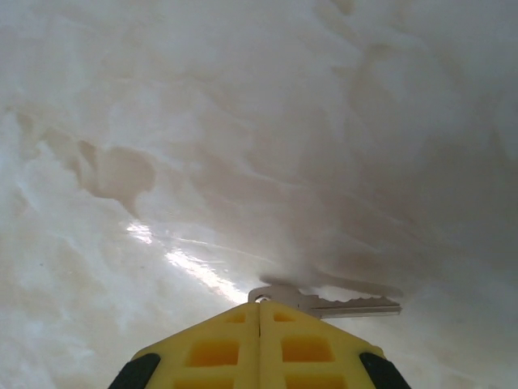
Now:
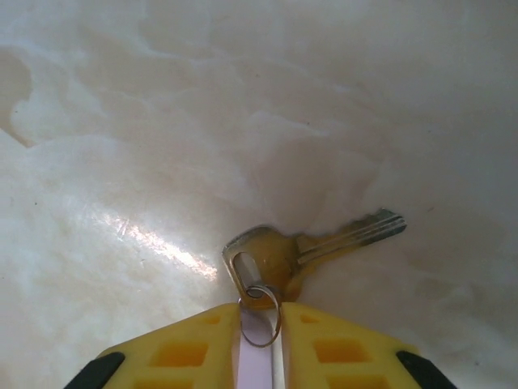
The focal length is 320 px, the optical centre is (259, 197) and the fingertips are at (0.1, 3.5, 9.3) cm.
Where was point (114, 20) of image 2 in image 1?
[227, 147]
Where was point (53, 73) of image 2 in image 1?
[173, 176]
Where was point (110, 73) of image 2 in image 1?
[217, 182]
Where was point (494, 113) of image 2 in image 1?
out of view
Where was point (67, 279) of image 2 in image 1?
[156, 327]
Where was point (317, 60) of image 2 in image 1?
[380, 198]
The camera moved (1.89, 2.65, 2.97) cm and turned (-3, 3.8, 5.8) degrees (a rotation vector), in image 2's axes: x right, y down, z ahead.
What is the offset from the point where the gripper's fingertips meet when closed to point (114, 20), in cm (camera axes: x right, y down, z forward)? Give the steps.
In image 1: (227, 147)
Lens distortion: small
Without the rotation = (227, 147) rotated by (3, -3.8, -5.8) degrees = (199, 134)
Disparity in y = 134 - 20 = 114 px
Pixels from centre = 134 - 197 = -63 px
Depth = (focal length * move down - pixels from centre * move ahead) / disparity = (320 * 2.65 - (-63) * 2.97) / 114 = (848 - (-187.11)) / 114 = 1035.11 / 114 = 9.1 cm
Right of the camera = (x - centre x) * depth / focal length = (114 - 259) * 9.1 / 320 = -4.1 cm
Down from the camera = (y - centre y) * depth / focal length = (20 - 197) * 9.1 / 320 = -5.0 cm
From the fingertips = (right, down, depth) - fingertips = (-4.1, -5.0, 9.1) - (0.1, 3.5, 9.3) = (-4.2, -8.5, -0.2) cm
Would closing now pinch that exact spot? no
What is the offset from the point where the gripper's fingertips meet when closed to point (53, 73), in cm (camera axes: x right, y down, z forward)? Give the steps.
In image 1: (173, 176)
Lens distortion: small
Without the rotation = (173, 176) rotated by (3, -3.8, -5.8) degrees = (147, 169)
Disparity in y = 169 - 73 = 96 px
Pixels from centre = 169 - 197 = -28 px
Depth = (focal length * move down - pixels from centre * move ahead) / disparity = (320 * 2.65 - (-28) * 2.97) / 96 = (848 - (-83.16)) / 96 = 931.16 / 96 = 9.7 cm
Right of the camera = (x - centre x) * depth / focal length = (53 - 259) * 9.7 / 320 = -6.2 cm
Down from the camera = (y - centre y) * depth / focal length = (73 - 197) * 9.7 / 320 = -3.8 cm
From the fingertips = (right, down, depth) - fingertips = (-6.2, -3.8, 9.7) - (0.1, 3.5, 9.3) = (-6.3, -7.3, 0.4) cm
Would closing now pinch that exact spot? no
